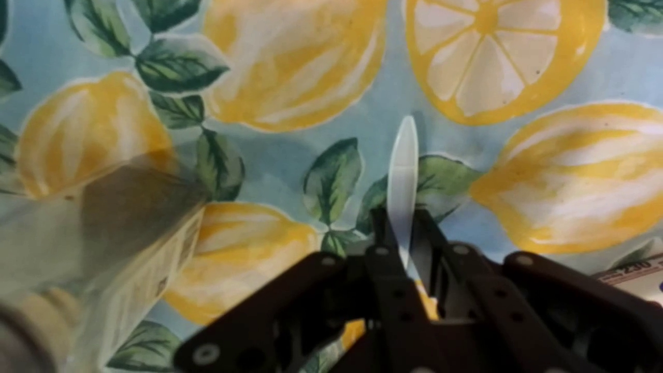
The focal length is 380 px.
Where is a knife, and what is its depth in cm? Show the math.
Position in the image: (404, 182)
Edge pixels: (387, 189), (415, 192)
Apparent span = √((415 − 387)² + (192 − 189)²) = 28 px
True span ≈ 1.2 cm
Depth = focal length × true span ÷ apparent span = 380 × 1.2 ÷ 28 = 16.3 cm
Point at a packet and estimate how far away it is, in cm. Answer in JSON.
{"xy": [642, 277], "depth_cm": 16.3}
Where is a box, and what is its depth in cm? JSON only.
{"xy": [142, 280], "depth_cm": 12.6}
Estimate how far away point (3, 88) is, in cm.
16.4
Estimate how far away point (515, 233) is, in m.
0.170
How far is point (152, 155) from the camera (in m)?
0.169
